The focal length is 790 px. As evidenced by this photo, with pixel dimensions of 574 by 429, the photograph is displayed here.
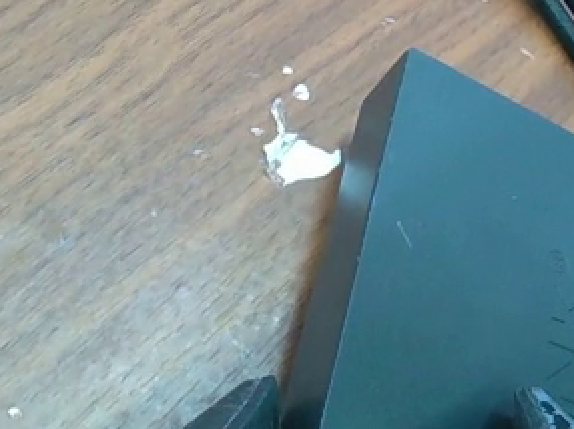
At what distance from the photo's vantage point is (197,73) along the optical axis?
0.201 m

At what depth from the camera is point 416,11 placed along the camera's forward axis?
0.748 ft

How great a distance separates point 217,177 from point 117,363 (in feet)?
0.161

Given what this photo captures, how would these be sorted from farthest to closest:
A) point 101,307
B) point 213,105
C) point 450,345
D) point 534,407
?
point 213,105 > point 101,307 > point 450,345 > point 534,407

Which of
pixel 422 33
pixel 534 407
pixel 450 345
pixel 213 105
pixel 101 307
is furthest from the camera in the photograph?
pixel 422 33

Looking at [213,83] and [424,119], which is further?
[213,83]

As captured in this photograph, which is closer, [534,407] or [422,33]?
[534,407]

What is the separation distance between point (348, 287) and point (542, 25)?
13.8cm

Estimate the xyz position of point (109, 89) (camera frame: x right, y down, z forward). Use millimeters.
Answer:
(-40, -28, 193)

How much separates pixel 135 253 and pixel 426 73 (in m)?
0.074

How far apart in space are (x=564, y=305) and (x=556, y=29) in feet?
0.366

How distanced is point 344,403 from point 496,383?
3.2 centimetres

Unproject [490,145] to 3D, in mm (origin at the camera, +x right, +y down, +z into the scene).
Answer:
(44, -15, 167)

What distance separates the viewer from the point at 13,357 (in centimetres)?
16.2

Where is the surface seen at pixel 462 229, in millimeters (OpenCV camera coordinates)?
(36, 3, 156)

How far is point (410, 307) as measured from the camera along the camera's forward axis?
146mm

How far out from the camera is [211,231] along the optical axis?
7.21 inches

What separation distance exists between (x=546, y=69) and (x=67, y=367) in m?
0.159

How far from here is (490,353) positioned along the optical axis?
14.7cm

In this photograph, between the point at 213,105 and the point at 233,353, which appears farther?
the point at 213,105

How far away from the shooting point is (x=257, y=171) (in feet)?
0.631

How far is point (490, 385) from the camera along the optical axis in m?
0.144

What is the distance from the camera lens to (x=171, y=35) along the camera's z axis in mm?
203
